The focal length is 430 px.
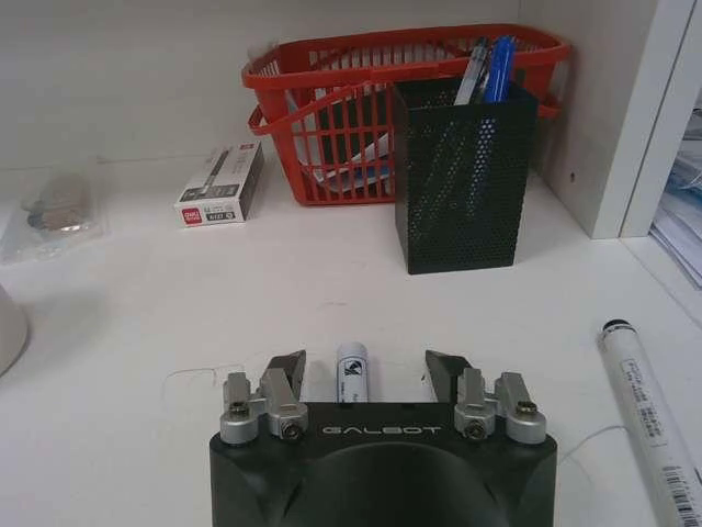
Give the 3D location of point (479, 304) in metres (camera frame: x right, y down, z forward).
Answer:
(0.081, 0.023, 0.262)

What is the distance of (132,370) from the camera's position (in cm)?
24.4

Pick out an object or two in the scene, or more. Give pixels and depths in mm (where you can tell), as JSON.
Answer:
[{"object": "black mesh pen cup", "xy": [465, 176]}, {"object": "longer white marker", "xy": [643, 413], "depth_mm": 181}, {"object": "short white marker", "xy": [351, 370], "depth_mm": 210}, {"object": "red basket", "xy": [328, 65]}, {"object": "small box", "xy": [219, 184], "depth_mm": 390}]

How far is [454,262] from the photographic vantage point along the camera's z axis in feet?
0.943

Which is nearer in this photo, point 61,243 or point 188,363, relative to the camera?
point 188,363

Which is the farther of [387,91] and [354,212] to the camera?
[354,212]

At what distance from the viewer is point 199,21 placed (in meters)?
0.444

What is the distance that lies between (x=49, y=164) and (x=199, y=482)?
528 mm

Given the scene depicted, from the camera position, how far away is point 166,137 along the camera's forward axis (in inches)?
20.38

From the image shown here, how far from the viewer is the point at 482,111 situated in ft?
0.758

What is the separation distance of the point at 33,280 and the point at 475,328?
0.330 metres

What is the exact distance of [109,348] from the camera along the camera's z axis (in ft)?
0.852

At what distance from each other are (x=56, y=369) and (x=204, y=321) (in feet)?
0.285

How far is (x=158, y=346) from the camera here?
258mm

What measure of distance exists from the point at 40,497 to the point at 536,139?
1.434ft

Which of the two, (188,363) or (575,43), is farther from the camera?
(575,43)

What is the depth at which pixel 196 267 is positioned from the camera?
325mm

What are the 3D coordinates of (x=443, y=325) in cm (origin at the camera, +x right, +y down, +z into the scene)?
(5.6, 3.4, 25.0)
